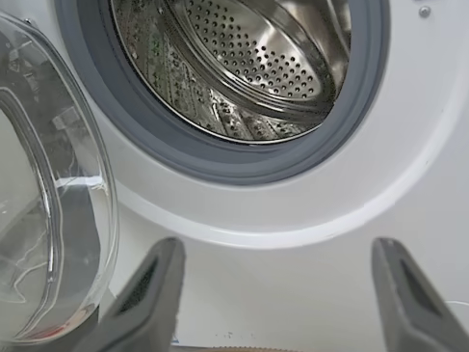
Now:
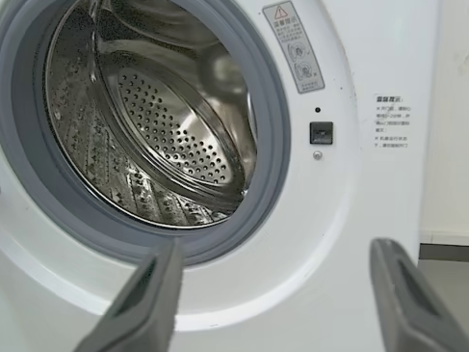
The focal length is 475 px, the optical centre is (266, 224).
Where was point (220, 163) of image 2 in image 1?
[305, 75]
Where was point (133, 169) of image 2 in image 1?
[217, 99]
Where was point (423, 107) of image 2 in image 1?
out of view
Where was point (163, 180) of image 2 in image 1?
[249, 105]
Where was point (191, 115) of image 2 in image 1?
[267, 28]
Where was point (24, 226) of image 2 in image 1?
[124, 165]
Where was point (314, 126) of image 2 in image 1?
out of view
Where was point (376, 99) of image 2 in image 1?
out of view
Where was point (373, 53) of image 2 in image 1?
out of view
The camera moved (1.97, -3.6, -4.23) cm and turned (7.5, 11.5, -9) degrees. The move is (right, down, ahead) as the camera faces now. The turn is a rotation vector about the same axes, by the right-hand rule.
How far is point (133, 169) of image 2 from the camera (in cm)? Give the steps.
Same point in image 1: (217, 99)
Lens distortion: small
With the camera's turn undone = (217, 99) rotated by (-7.5, -11.5, 9) degrees = (136, 146)
Disparity in y = 146 - 169 = -23 px
Pixels from centre = 146 - 224 = -78 px
Depth = (focal length * move down - pixels from centre * move ahead) / disparity = (475 * (-3.6) - (-78) * (-4.23)) / (-23) = (-1710 - 329.94) / (-23) = -2039.94 / (-23) = 88.7 cm
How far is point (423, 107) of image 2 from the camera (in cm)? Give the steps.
Same point in image 1: out of view, so can't triangulate
Depth ≈ 40.3 cm
